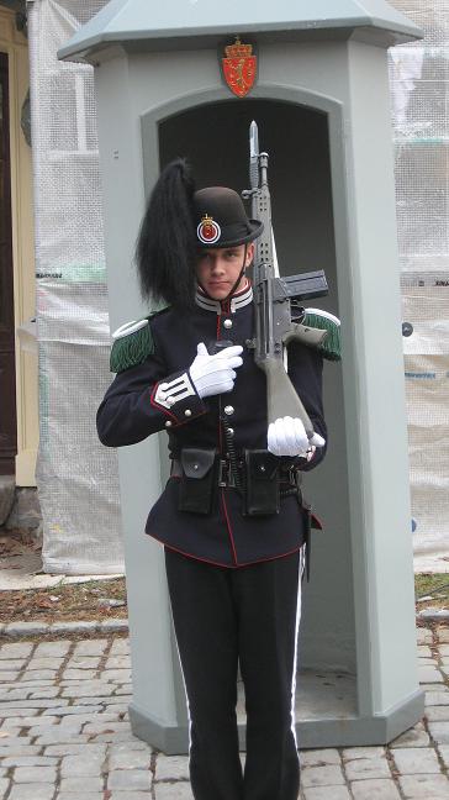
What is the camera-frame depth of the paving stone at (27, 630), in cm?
1133.6
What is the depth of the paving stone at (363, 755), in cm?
828.1
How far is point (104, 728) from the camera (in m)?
8.992
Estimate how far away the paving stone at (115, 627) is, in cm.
1135.9
